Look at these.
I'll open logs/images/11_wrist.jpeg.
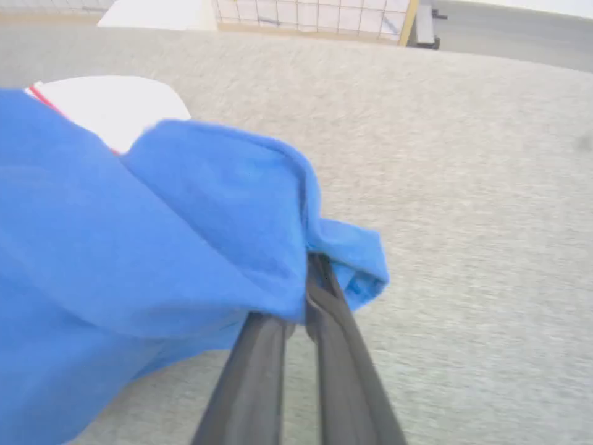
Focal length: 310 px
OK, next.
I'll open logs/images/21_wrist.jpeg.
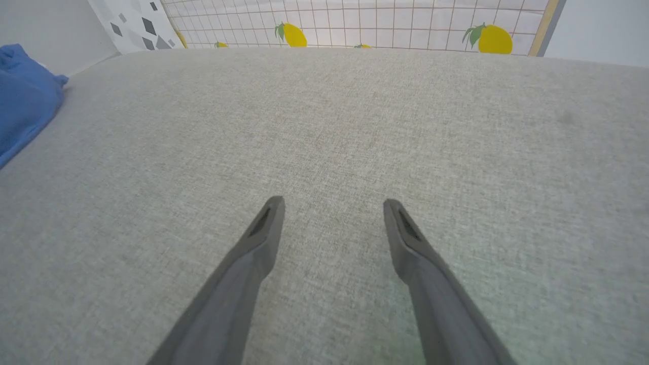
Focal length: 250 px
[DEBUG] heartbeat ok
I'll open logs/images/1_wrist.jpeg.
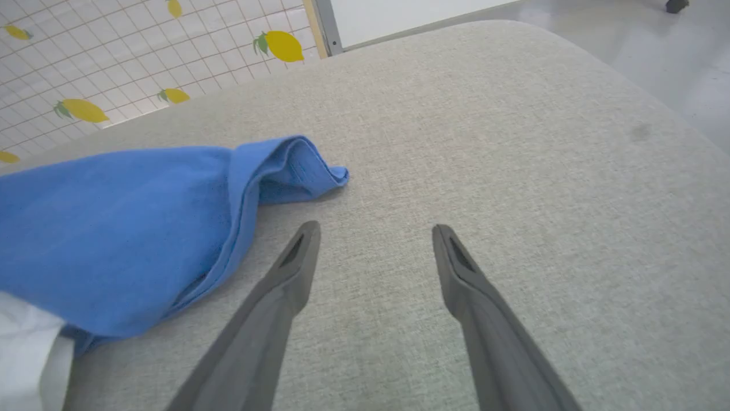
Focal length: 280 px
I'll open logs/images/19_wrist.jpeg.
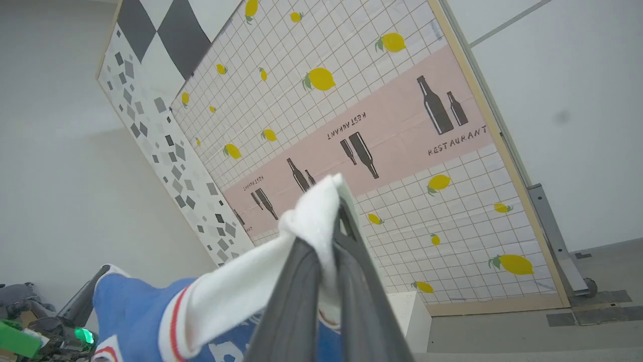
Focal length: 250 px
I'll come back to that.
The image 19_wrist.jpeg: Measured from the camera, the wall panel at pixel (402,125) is 81.3 centimeters away.
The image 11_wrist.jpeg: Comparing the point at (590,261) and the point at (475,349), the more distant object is the point at (590,261).
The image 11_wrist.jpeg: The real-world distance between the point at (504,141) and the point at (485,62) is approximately 10.0 centimeters.
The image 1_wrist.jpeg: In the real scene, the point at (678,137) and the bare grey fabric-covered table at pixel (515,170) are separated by 13.4 centimeters, point to point.
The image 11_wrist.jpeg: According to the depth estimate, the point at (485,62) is 27.2 centimeters from the camera.
